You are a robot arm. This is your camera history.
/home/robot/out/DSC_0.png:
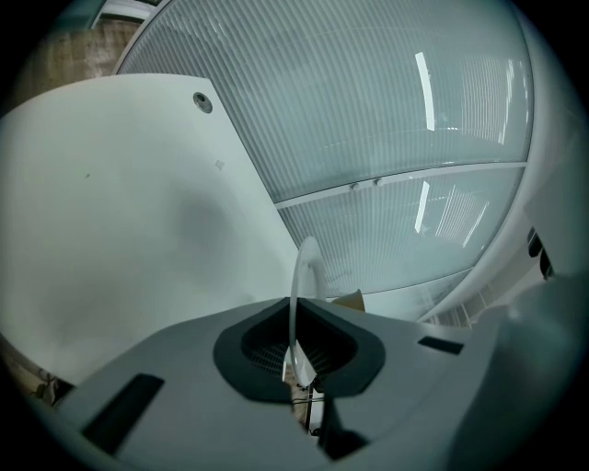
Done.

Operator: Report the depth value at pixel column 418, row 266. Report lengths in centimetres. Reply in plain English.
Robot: That's 84.0 cm.
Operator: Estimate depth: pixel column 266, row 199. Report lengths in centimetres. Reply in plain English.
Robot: Looks like 47.7 cm.
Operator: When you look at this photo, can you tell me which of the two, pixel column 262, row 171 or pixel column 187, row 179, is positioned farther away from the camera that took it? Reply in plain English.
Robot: Pixel column 262, row 171.
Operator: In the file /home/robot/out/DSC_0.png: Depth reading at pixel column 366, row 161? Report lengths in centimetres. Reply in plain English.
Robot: Looks like 44.9 cm.
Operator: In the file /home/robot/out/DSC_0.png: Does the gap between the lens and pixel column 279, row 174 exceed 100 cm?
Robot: no
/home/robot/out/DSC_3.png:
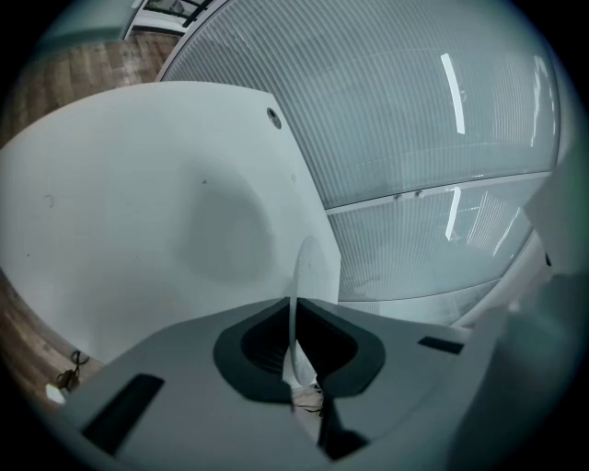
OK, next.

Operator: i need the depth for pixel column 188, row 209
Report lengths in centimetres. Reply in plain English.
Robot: 11.9 cm, roughly.
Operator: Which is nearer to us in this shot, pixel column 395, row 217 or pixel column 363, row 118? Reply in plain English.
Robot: Pixel column 363, row 118, it seems.
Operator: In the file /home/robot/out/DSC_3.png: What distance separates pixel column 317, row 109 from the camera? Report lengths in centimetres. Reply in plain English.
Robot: Roughly 37.8 cm from the viewpoint.
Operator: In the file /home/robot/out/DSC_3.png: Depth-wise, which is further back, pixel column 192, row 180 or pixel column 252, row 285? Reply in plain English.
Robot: Pixel column 252, row 285.
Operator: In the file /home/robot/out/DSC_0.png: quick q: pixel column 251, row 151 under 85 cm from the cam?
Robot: yes
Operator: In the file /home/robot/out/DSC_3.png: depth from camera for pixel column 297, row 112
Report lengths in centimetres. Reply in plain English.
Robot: About 40.1 cm from the camera.
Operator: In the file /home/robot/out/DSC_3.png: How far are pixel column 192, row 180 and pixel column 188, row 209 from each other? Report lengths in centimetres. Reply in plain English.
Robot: That's roughly 3.2 cm.
